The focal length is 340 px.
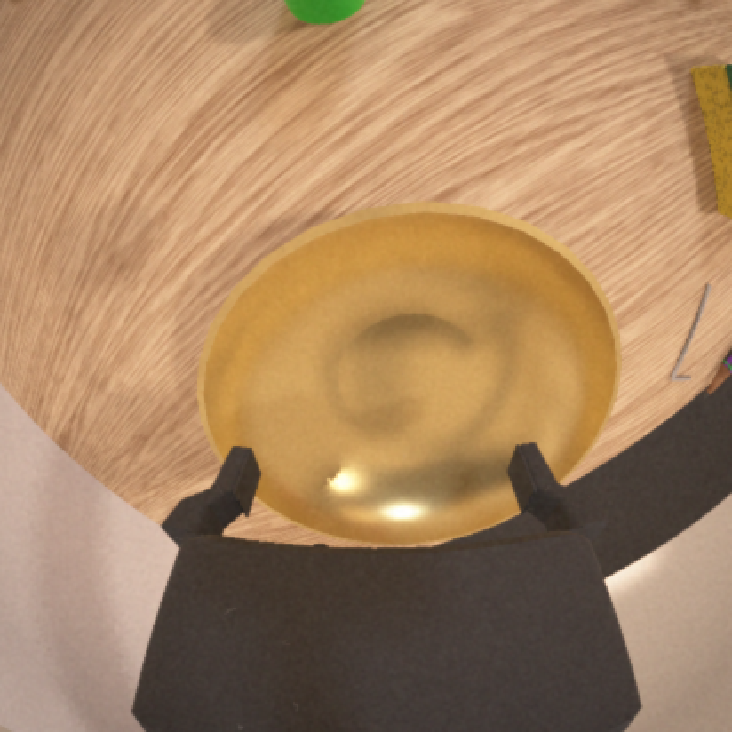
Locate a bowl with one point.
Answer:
(409, 370)

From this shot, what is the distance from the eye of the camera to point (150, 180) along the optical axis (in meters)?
0.115

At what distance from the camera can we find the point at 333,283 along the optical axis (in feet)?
0.432

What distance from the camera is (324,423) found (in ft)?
0.595

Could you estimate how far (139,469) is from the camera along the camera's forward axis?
227 mm

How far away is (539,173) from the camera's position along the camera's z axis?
114 millimetres

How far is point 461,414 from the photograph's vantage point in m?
0.181

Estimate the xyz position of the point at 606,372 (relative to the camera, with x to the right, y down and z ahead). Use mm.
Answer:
(103, 4, 119)

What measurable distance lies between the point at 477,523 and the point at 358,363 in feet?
0.383

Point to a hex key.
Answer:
(690, 336)

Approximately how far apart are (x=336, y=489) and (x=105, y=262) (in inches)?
7.15

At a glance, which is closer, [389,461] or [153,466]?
[389,461]

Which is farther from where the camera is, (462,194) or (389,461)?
(389,461)

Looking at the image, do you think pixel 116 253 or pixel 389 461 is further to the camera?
pixel 389 461

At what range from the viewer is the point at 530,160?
4.39 inches

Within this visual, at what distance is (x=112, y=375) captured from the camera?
0.175 m

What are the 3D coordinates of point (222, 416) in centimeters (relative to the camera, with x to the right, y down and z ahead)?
(-6.3, 2.2, 13.8)

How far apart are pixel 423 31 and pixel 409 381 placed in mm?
162

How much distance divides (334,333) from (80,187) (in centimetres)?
15.9
